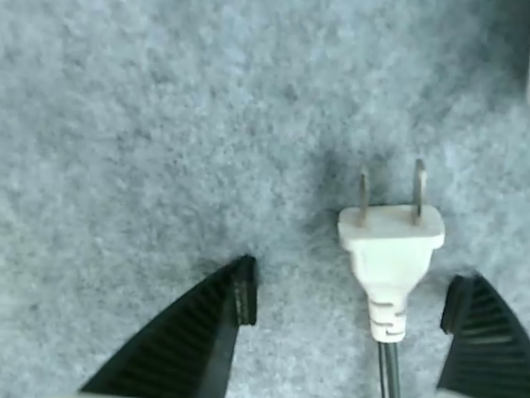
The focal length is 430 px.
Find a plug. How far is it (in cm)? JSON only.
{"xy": [391, 241], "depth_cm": 10.6}
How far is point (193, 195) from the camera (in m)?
0.11
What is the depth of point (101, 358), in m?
0.13
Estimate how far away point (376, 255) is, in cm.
10.8
